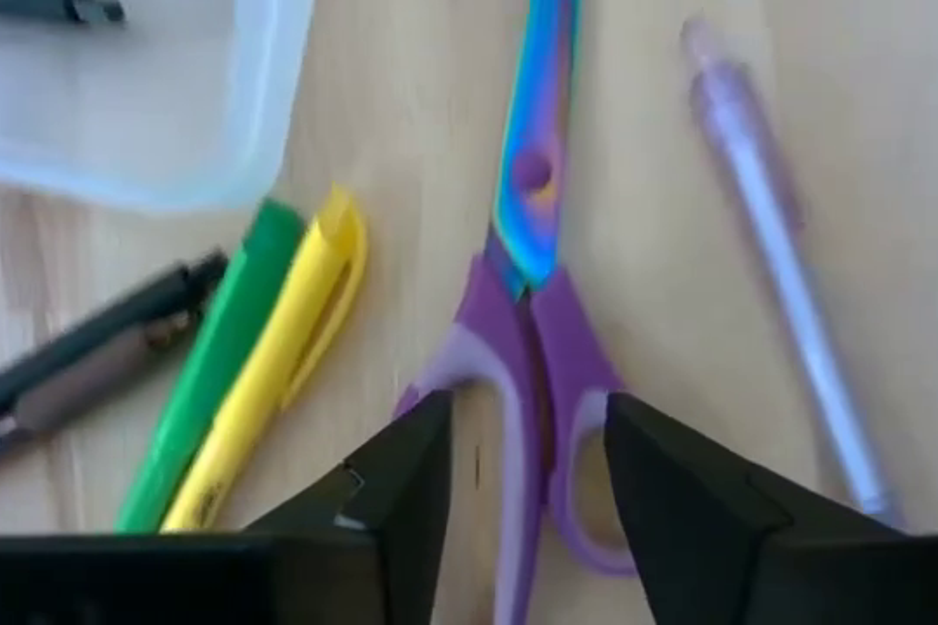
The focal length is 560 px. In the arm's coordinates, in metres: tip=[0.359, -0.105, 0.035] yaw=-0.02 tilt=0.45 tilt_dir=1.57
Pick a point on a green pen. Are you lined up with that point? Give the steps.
Green pen: at (214, 375)
Where the gripper would land: (523, 410)
Error right in the image ≈ -0.071 m
Error up in the image ≈ 0.008 m
Image right, in the arm's axes = (cos(yaw), sin(yaw)) = (cos(-0.02), sin(-0.02)) = (1.000, -0.020)
Image up, in the arm's axes = (-sin(yaw), cos(yaw)) = (0.020, 1.000)
Move = error right × image right + error up × image up = -0.071 × (1.000, -0.020) + 0.008 × (0.020, 1.000) = (-0.071, 0.009) m
New position = tip + move = (0.359, -0.105) + (-0.071, 0.009) = (0.288, -0.096) m
Length of the move = √((-0.071)² + 0.009²) = 0.072 m
Lined up (within 0.02 m)? 0.072 ≥ 0.02, so no
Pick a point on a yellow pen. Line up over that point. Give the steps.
Yellow pen: at (275, 355)
Where the gripper would land: (523, 410)
Error right in the image ≈ -0.057 m
Error up in the image ≈ 0.013 m
Image right, in the arm's axes = (cos(yaw), sin(yaw)) = (cos(-0.02), sin(-0.02)) = (1.000, -0.020)
Image up, in the arm's axes = (-sin(yaw), cos(yaw)) = (0.020, 1.000)
Move = error right × image right + error up × image up = -0.057 × (1.000, -0.020) + 0.013 × (0.020, 1.000) = (-0.057, 0.014) m
New position = tip + move = (0.359, -0.105) + (-0.057, 0.014) = (0.302, -0.091) m
Length of the move = √((-0.057)² + 0.014²) = 0.059 m
Already lined up (within 0.02 m)? 0.059 ≥ 0.02, so no
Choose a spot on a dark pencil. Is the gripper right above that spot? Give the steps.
Dark pencil: at (58, 391)
Where the gripper would land: (523, 410)
Error right in the image ≈ -0.109 m
Error up in the image ≈ 0.004 m
Image right, in the arm's axes = (cos(yaw), sin(yaw)) = (cos(-0.02), sin(-0.02)) = (1.000, -0.020)
Image up, in the arm's axes = (-sin(yaw), cos(yaw)) = (0.020, 1.000)
Move = error right × image right + error up × image up = -0.109 × (1.000, -0.020) + 0.004 × (0.020, 1.000) = (-0.109, 0.006) m
New position = tip + move = (0.359, -0.105) + (-0.109, 0.006) = (0.250, -0.099) m
Length of the move = √((-0.109)² + 0.006²) = 0.109 m
Lined up (within 0.02 m)? 0.109 ≥ 0.02, so no
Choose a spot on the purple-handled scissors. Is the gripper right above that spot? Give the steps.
Purple-handled scissors: at (527, 330)
Where the gripper would land: (523, 410)
Error right in the image ≈ 0.002 m
Error up in the image ≈ 0.019 m
Image right, in the arm's axes = (cos(yaw), sin(yaw)) = (cos(-0.02), sin(-0.02)) = (1.000, -0.020)
Image up, in the arm's axes = (-sin(yaw), cos(yaw)) = (0.020, 1.000)
Move = error right × image right + error up × image up = 0.002 × (1.000, -0.020) + 0.019 × (0.020, 1.000) = (0.002, 0.019) m
New position = tip + move = (0.359, -0.105) + (0.002, 0.019) = (0.361, -0.086) m
Length of the move = √(0.002² + 0.019²) = 0.019 m
Lined up (within 0.02 m)? 0.019 < 0.02, so yes
